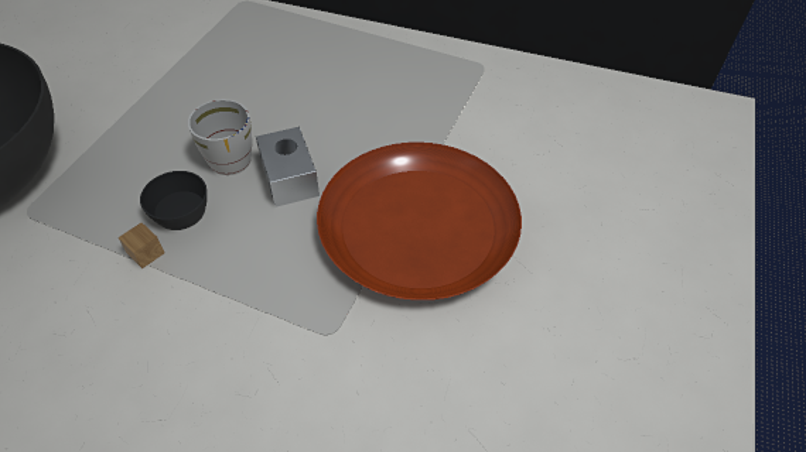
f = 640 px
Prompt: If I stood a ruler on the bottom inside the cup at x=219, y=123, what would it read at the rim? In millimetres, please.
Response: 50 mm.

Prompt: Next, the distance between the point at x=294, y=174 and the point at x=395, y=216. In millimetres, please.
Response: 96 mm.

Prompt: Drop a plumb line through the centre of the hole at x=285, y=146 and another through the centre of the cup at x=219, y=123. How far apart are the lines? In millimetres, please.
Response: 61 mm.

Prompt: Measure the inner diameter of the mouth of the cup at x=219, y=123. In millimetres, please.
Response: 51 mm.

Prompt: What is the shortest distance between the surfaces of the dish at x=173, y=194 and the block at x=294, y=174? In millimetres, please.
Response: 54 mm.

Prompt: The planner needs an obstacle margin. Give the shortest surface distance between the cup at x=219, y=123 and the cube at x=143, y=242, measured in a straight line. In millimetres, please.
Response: 86 mm.

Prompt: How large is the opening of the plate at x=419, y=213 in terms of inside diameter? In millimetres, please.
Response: 175 mm.

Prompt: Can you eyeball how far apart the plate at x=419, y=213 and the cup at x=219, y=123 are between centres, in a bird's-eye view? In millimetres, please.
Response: 199 mm.

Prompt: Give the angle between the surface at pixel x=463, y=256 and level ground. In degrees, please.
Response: 0 deg.

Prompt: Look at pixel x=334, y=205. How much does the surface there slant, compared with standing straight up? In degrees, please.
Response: 56 deg.

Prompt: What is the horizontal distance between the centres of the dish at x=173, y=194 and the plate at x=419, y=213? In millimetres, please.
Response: 217 mm.

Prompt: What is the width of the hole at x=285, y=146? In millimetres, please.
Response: 21 mm.

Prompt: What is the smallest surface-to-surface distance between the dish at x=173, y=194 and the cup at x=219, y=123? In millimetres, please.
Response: 20 mm.

